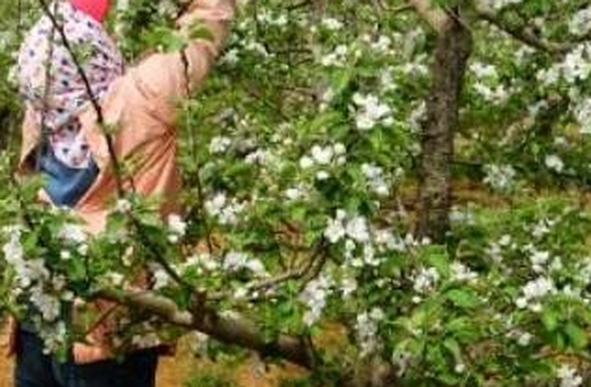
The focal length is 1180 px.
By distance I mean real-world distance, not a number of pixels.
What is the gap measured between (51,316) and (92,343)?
21.3 inches

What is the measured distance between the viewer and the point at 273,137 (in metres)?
4.17

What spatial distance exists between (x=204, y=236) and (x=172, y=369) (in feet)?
13.7

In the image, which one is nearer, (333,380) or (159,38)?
(159,38)

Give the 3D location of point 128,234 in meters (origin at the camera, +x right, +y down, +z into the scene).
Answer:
(-0.46, 0.12, 3.26)

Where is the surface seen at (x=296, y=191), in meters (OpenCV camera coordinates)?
(0.00, -0.01, 3.33)

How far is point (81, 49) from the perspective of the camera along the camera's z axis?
3148 millimetres

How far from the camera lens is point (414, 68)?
431cm

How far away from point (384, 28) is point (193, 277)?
5.73ft

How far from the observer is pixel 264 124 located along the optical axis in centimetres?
481

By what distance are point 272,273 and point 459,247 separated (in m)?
0.99

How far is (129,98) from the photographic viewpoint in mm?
3561

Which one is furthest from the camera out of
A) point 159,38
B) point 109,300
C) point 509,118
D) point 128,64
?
point 509,118

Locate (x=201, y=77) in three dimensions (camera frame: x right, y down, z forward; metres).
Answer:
(-0.29, -0.36, 3.66)

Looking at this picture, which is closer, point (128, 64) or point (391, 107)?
point (391, 107)

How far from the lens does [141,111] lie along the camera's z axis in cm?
356

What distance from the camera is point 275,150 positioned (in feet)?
12.8

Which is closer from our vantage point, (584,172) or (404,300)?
(404,300)

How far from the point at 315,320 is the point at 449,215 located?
1.56 metres

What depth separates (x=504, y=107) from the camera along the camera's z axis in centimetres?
517

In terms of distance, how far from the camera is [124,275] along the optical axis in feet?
11.4

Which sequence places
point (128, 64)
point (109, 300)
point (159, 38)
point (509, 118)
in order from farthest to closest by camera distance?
point (509, 118)
point (128, 64)
point (109, 300)
point (159, 38)

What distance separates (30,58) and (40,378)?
1185 millimetres
